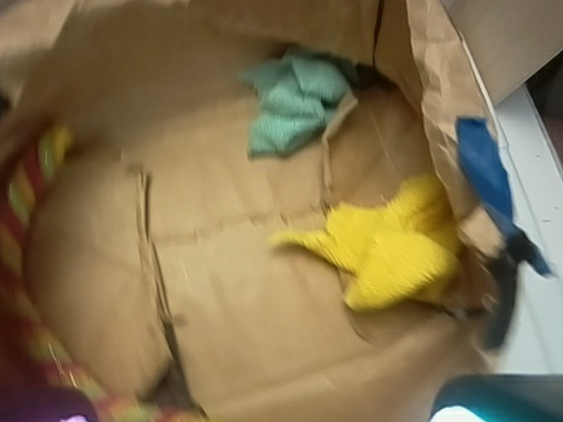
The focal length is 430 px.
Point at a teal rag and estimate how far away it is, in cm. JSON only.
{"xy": [295, 100], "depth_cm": 23.6}
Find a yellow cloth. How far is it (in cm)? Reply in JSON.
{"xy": [394, 251], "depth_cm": 19.8}
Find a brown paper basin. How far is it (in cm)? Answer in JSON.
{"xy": [247, 335], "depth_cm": 24.0}
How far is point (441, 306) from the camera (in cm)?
23.1
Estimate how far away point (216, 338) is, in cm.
23.9
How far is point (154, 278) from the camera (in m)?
0.24
